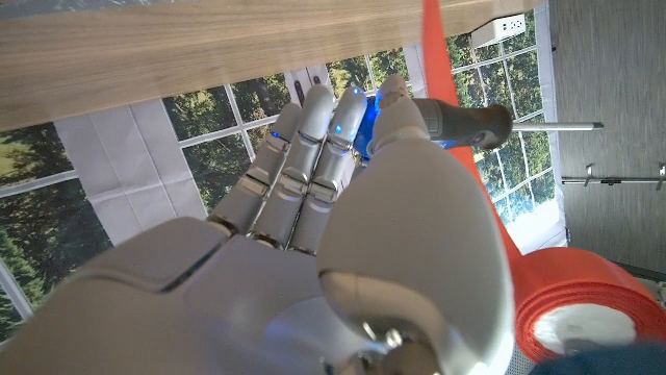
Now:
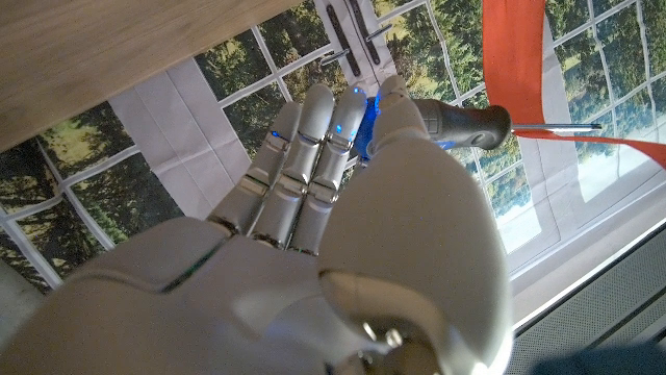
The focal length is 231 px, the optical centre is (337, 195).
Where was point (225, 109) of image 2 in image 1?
[184, 149]
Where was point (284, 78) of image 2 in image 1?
[248, 131]
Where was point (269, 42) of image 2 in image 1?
[239, 99]
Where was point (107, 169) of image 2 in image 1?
[30, 190]
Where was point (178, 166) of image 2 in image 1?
[120, 197]
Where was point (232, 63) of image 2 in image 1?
[200, 110]
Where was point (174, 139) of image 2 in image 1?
[122, 169]
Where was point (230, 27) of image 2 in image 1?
[204, 82]
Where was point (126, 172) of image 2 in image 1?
[54, 196]
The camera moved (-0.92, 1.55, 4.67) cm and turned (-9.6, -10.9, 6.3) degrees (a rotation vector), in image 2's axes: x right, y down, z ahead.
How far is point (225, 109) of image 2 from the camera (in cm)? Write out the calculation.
Match in image 1: (184, 149)
Lens distortion: small, but non-square pixels can throw off triangulation
Depth by eye ≈ 42.1 cm
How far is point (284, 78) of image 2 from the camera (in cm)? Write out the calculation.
Match in image 1: (248, 131)
Lens distortion: small, but non-square pixels can throw off triangulation
Depth by eye ≈ 43.1 cm
